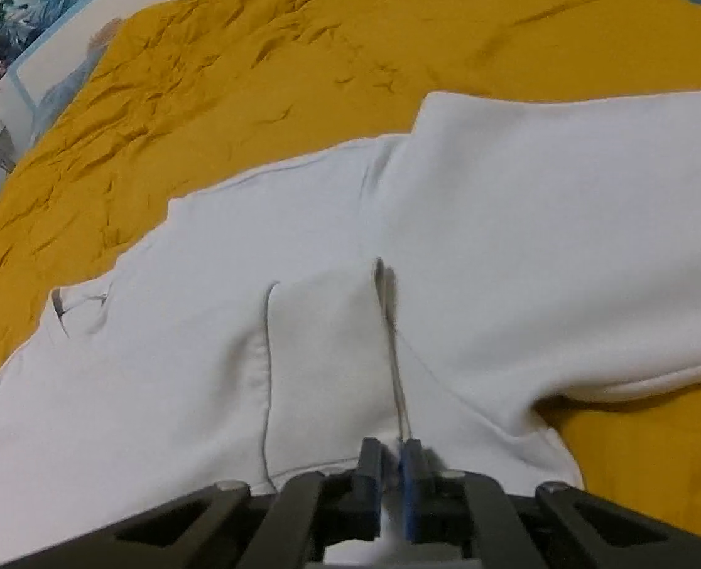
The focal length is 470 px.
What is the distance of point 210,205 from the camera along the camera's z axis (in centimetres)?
33.2

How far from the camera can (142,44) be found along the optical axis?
107.0 cm

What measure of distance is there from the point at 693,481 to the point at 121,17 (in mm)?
1854

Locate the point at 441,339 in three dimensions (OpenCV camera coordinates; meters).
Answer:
(0.032, 0.019, 0.160)

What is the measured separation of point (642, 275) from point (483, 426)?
0.073m

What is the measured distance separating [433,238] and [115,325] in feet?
0.748

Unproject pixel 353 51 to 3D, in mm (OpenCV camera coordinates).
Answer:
(-2, -256, 467)

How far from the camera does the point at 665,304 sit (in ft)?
0.401

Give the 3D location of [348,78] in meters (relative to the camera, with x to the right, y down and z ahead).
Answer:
(-0.005, -0.192, 0.405)

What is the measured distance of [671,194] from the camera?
149 mm

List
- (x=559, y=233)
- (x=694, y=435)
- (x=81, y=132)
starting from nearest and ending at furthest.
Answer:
(x=694, y=435) → (x=559, y=233) → (x=81, y=132)

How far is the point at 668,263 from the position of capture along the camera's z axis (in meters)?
0.130

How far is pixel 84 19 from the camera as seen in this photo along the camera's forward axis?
1.311 m

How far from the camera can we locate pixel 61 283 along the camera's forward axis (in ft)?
1.446

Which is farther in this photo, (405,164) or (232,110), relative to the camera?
(232,110)

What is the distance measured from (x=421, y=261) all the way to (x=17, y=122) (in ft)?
6.782

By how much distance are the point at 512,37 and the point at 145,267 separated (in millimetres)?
339

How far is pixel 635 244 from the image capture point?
0.141 m

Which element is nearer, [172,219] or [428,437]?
[428,437]

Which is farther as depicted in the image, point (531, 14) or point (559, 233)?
point (531, 14)

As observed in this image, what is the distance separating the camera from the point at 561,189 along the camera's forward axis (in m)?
0.177

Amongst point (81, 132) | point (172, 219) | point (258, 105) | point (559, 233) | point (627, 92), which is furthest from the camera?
point (81, 132)

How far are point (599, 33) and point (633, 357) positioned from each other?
30.2 cm
